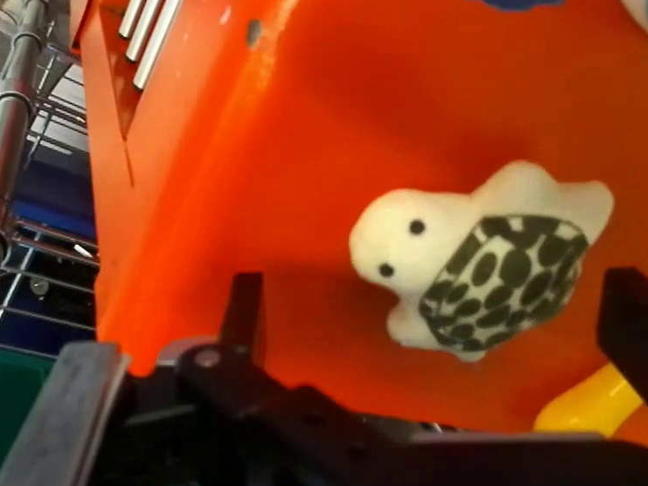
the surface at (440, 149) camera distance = 17 cm.
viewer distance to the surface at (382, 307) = 19 cm.
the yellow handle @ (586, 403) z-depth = 23 cm.
